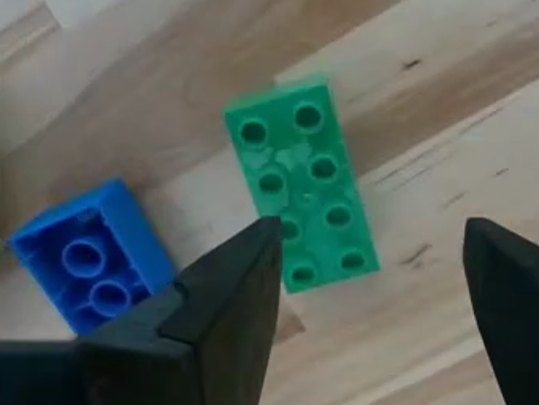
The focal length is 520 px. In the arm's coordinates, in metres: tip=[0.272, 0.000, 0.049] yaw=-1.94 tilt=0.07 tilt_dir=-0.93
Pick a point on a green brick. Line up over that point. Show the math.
Green brick: at (301, 183)
Spot straight below the gripper: (358, 158)
Error right in the picture ≈ -0.018 m
Error up in the picture ≈ -0.001 m
Picture right, in the arm's axes = (cos(yaw), sin(yaw)) = (cos(-1.94), sin(-1.94)) = (-0.361, -0.933)
Picture up, in the arm's axes = (-sin(yaw), cos(yaw)) = (0.933, -0.361)
Move = error right × picture right + error up × picture up = -0.018 × (-0.361, -0.933) + (-0.001) × (0.933, -0.361) = (0.006, 0.017) m
Target = tip + move = (0.272, 0.000) + (0.006, 0.017) = (0.278, 0.017) m
Distance to move = √(0.006² + 0.017²) = 0.018 m
Lined up before the move (within 0.02 m)? 0.018 < 0.02, so yes
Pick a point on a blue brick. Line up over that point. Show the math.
Blue brick: at (92, 256)
Spot straight below the gripper: (358, 158)
Error right in the picture ≈ -0.083 m
Error up in the picture ≈ -0.026 m
Picture right, in the arm's axes = (cos(yaw), sin(yaw)) = (cos(-1.94), sin(-1.94)) = (-0.361, -0.933)
Picture up, in the arm's axes = (-sin(yaw), cos(yaw)) = (0.933, -0.361)
Move = error right × picture right + error up × picture up = -0.083 × (-0.361, -0.933) + (-0.026) × (0.933, -0.361) = (0.006, 0.087) m
Target = tip + move = (0.272, 0.000) + (0.006, 0.087) = (0.278, 0.087) m
Distance to move = √(0.006² + 0.087²) = 0.087 m
Lined up before the move (within 0.02 m)? 0.087 ≥ 0.02, so no
